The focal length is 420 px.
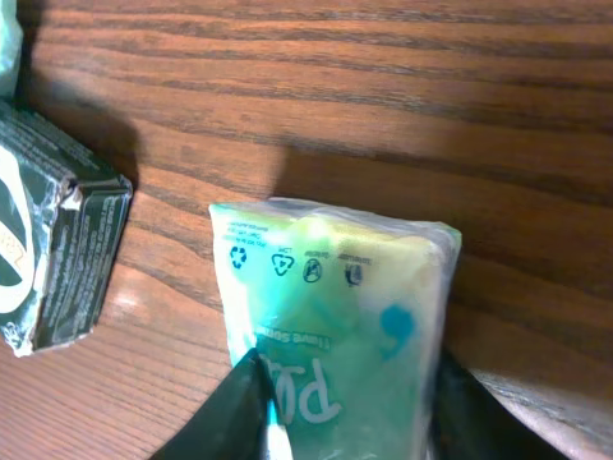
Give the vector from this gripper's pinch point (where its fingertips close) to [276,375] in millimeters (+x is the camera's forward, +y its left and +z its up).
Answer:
(-13, 12, 6)

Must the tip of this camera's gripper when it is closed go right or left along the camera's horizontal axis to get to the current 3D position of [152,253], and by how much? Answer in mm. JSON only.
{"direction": "left", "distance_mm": 56}

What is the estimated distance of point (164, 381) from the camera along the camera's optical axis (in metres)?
0.144

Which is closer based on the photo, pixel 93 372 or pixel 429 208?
pixel 429 208

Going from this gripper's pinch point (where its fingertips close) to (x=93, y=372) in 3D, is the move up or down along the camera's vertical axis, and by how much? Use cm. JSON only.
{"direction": "down", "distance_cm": 1.9}

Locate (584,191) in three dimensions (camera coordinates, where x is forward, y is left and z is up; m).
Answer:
(0.080, -0.057, 0.008)

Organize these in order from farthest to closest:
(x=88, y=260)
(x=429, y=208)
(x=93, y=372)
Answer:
(x=93, y=372) → (x=88, y=260) → (x=429, y=208)

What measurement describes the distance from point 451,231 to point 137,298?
0.347ft

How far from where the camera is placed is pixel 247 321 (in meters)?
0.085

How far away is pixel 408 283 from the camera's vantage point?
0.072 meters

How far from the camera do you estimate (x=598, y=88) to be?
7.7 centimetres

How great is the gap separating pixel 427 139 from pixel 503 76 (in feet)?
0.067

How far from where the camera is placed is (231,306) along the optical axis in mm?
87

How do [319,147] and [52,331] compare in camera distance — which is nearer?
[319,147]

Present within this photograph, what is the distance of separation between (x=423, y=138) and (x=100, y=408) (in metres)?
0.154

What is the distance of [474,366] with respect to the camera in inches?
3.78

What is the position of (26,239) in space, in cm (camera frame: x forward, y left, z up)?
(12.5, 8.1, -0.3)

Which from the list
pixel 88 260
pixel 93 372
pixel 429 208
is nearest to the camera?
pixel 429 208

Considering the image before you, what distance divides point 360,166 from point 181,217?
0.059m

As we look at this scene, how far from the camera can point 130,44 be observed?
0.418ft

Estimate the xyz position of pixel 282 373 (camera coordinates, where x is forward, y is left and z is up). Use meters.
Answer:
(0.081, 0.004, -0.028)

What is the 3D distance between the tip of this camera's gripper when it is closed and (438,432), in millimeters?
28

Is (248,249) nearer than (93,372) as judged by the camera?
Yes

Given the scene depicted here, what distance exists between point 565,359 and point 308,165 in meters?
0.075

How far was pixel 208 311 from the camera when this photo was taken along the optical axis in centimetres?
13.0

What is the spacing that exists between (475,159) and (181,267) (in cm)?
9.2

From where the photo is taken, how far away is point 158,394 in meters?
0.146
